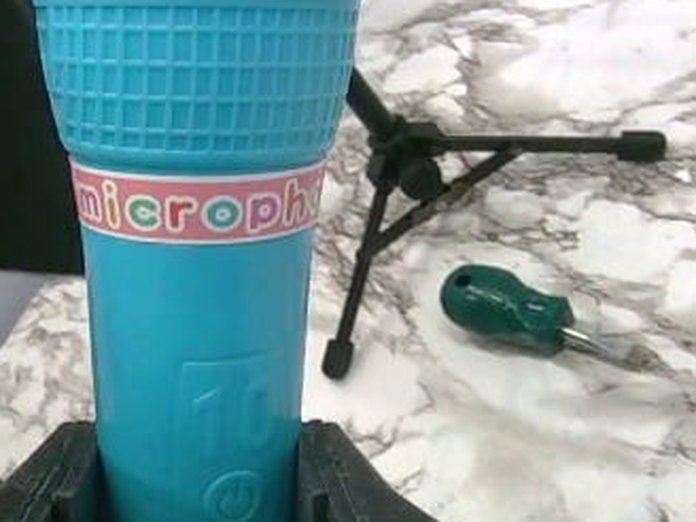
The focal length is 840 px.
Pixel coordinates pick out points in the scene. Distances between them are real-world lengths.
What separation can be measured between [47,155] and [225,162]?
0.297 feet

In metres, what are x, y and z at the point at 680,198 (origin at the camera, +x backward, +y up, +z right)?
(-0.411, 0.028, 0.152)

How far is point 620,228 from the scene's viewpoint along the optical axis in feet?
1.375

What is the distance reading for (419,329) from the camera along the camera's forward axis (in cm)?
44.7

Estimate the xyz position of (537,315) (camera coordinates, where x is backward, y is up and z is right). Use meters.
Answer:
(-0.383, -0.025, 0.083)

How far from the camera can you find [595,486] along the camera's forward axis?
0.352 metres

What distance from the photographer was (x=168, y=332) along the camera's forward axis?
0.360 feet

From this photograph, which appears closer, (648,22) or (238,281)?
(238,281)

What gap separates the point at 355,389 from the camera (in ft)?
1.464

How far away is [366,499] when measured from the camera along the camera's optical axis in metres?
0.101

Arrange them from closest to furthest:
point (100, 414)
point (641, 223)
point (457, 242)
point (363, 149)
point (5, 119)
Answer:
point (100, 414)
point (5, 119)
point (641, 223)
point (457, 242)
point (363, 149)

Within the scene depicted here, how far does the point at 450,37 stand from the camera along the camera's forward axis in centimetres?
57.2

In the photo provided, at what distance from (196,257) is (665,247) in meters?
0.336

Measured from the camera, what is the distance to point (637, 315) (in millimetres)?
388

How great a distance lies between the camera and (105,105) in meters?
0.100

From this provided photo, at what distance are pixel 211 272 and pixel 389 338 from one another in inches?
13.78

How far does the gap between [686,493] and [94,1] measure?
310 mm

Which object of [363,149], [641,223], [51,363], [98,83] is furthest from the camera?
[51,363]

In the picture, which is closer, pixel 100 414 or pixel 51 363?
pixel 100 414

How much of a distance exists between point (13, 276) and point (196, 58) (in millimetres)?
662

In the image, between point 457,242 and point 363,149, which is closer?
point 457,242

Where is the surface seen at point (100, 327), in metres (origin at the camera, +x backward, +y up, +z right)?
(-0.115, -0.009, -0.035)

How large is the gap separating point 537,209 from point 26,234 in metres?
0.317
